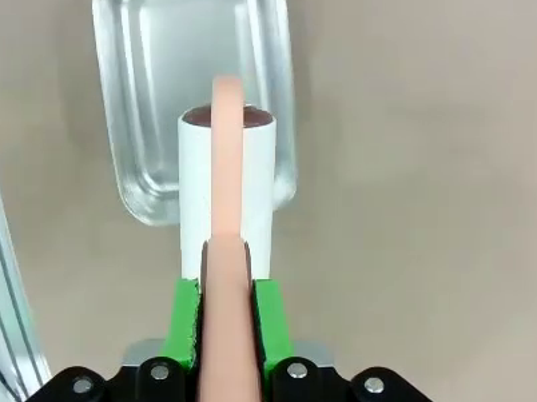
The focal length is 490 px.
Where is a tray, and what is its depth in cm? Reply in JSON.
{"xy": [183, 19], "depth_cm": 33.4}
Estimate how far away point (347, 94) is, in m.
0.383
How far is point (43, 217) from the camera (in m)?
0.390
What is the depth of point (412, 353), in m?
0.459
